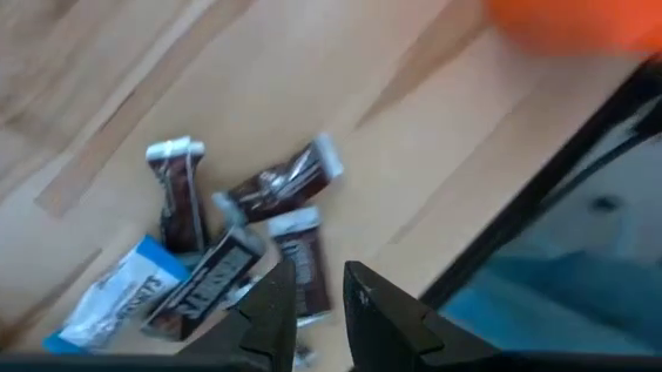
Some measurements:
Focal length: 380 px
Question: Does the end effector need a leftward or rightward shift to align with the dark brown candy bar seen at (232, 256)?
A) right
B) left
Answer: B

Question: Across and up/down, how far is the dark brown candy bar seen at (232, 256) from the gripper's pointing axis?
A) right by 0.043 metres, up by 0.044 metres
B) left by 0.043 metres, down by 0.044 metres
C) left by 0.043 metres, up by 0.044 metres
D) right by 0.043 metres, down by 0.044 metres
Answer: B

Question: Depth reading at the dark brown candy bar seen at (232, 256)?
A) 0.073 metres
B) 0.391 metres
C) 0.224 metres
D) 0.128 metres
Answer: C

